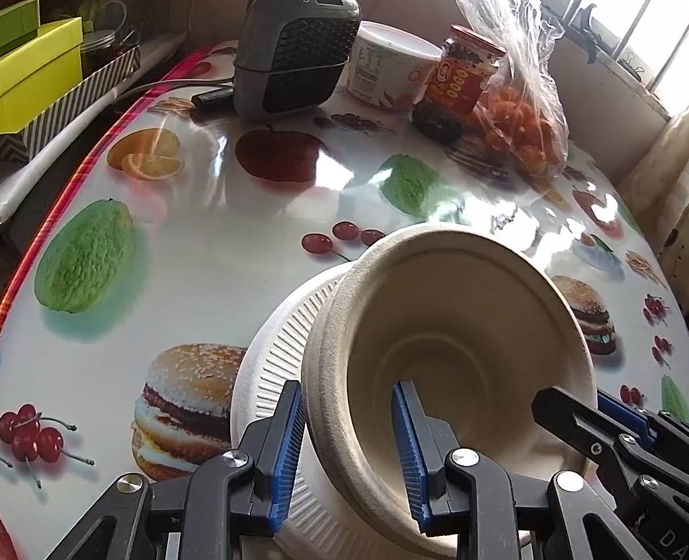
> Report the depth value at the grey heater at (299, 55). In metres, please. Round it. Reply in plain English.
Somewhere near 0.25 m.
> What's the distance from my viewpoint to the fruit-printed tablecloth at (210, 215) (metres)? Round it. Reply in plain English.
About 0.23 m.
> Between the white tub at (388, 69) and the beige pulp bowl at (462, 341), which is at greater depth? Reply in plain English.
The white tub is further.
